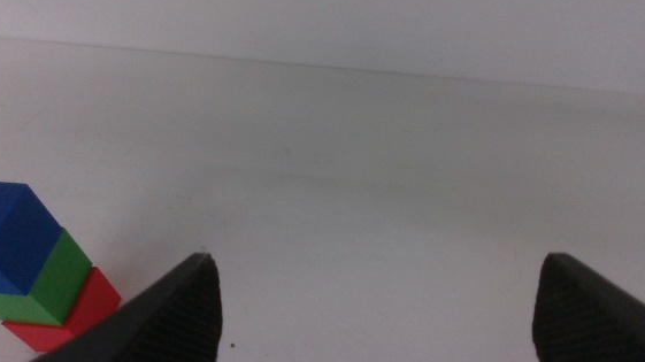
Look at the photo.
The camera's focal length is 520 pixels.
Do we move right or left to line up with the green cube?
left
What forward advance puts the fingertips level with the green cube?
7.0 inches
